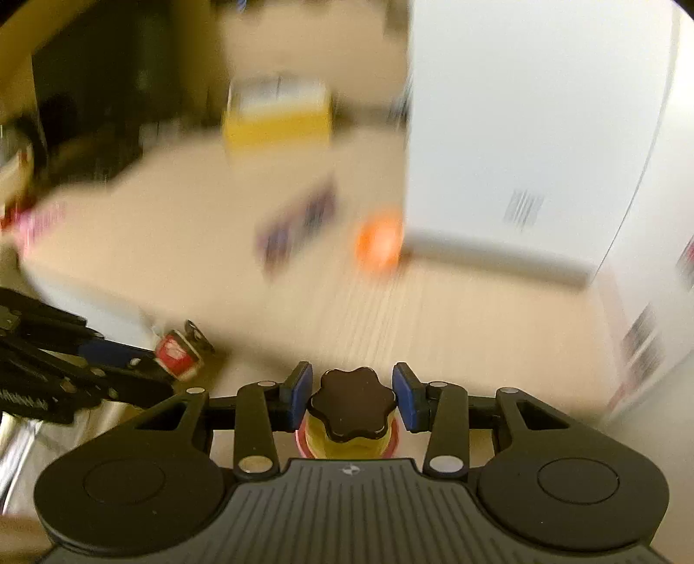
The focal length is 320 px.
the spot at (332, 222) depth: 380 mm
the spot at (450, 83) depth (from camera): 206 mm
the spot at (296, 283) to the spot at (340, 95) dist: 528 mm
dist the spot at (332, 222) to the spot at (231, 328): 171 mm
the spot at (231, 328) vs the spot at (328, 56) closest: The spot at (231, 328)
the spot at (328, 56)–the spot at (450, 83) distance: 518 mm
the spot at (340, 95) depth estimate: 630 mm
